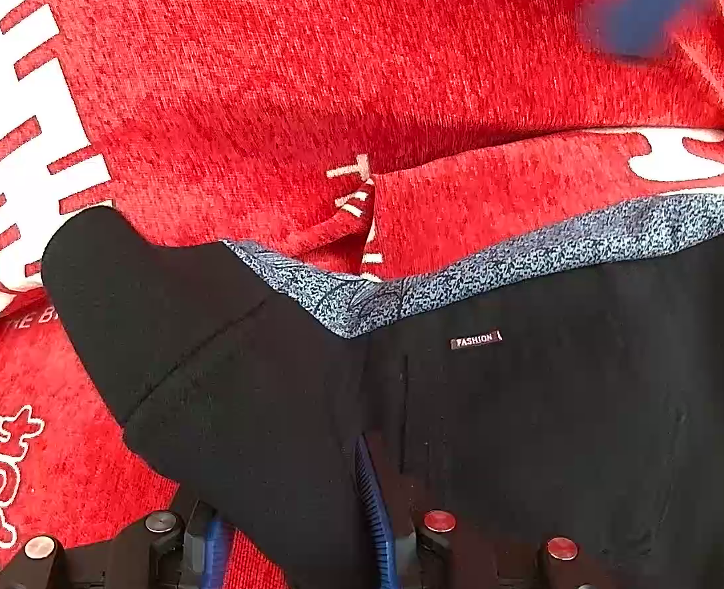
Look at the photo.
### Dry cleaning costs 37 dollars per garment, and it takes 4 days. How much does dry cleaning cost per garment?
Dry cleaning costs 37 dollars per garment.

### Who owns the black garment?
Can't tell from the photo.

### Distance from camera: which is greater, the surface at (276,222) or the surface at (345,91)? Tell me briefly.
It's the surface at (276,222).

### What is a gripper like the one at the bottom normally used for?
Grasping and moving objects.

### From this vantage point, how far off is the red plush blanket near (298,48) (cm)? Roughly is fine. Tell me briefly.
The depth is 26 centimetres.

### Compare the depth of the surface at (524,400) and the surface at (66,314); which is closer to the camera? Tell me briefly.
the surface at (66,314)

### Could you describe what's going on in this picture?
A dark garment with a speckled grey trim lies on a red fabric with white designs. The jaws of a gripper reach in from the bottom edge, touching or close to the garment. A blurry blue shape shows in the upper right corner.

